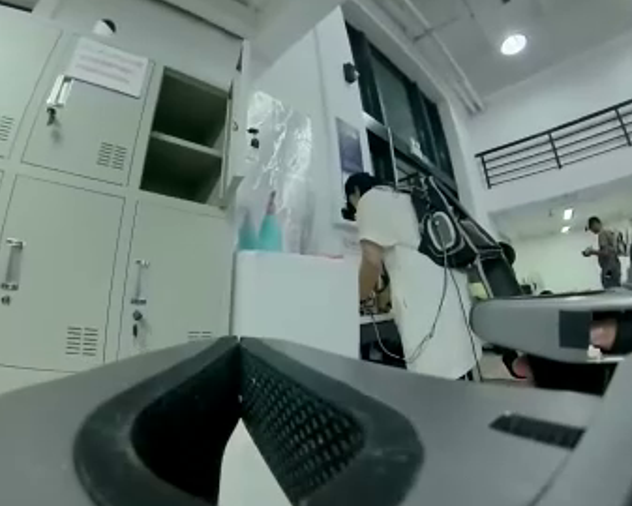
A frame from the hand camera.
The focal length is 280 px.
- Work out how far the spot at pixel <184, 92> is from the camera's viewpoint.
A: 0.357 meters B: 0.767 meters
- B
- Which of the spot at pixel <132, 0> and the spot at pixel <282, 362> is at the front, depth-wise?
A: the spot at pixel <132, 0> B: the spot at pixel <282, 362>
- B
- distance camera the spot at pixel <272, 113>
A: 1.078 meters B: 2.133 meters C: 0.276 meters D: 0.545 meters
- A
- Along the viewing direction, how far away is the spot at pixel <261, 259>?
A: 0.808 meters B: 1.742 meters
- A
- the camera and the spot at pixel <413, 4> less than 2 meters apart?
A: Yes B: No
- B
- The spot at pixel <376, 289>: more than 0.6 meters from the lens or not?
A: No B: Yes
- B
